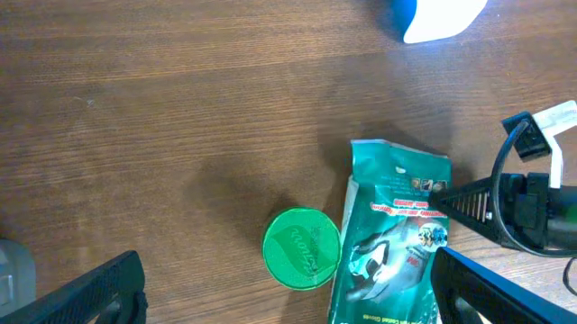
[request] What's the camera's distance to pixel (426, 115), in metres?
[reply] 0.362 m from the camera.
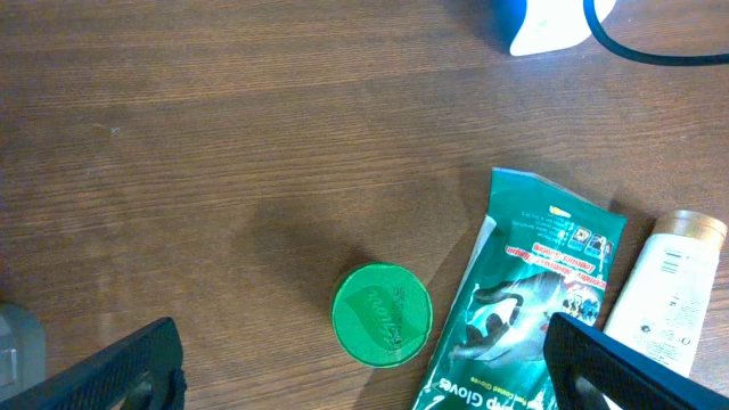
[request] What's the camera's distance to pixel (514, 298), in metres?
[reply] 0.310 m from the camera.
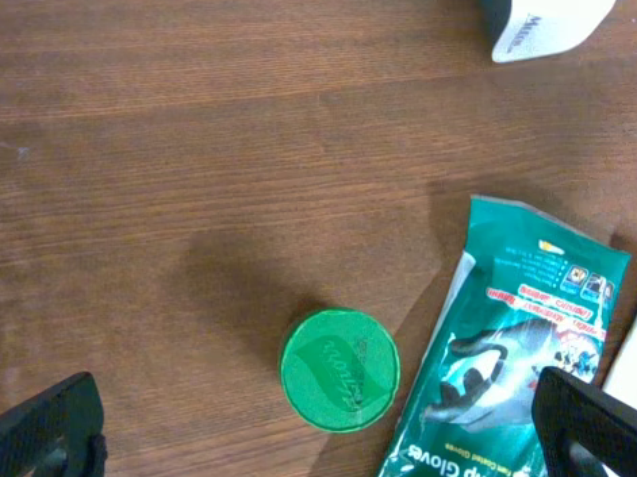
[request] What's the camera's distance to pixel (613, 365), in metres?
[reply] 0.337 m from the camera.
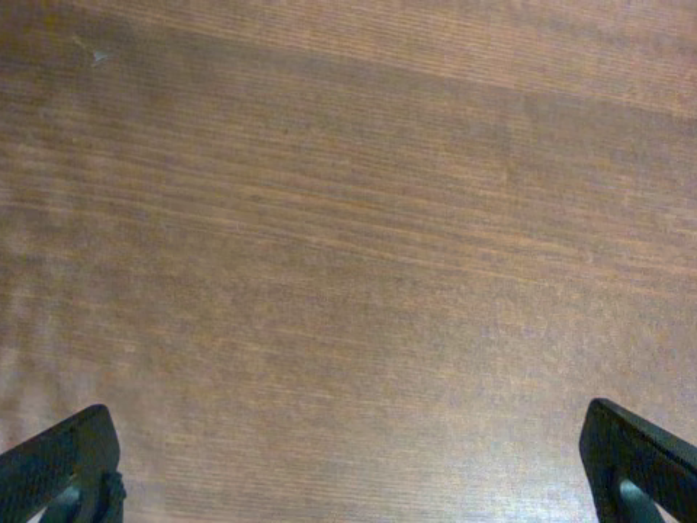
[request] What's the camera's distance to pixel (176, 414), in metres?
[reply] 0.237 m from the camera.
